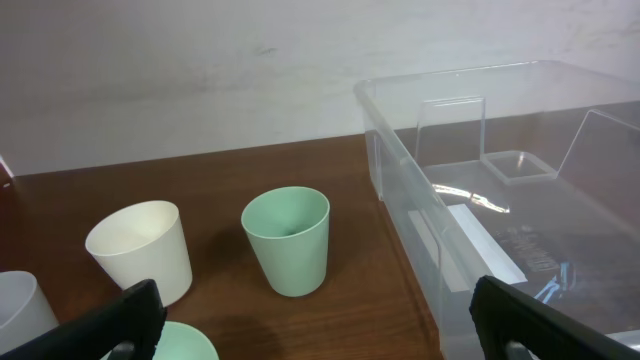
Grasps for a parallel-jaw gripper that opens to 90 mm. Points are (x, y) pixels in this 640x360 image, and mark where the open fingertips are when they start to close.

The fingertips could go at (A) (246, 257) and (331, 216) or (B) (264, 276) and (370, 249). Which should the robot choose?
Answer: A

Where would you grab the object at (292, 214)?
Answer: [[242, 245], [337, 225]]

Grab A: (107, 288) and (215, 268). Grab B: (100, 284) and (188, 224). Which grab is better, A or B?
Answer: B

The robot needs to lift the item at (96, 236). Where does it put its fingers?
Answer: [[93, 275], [192, 228]]

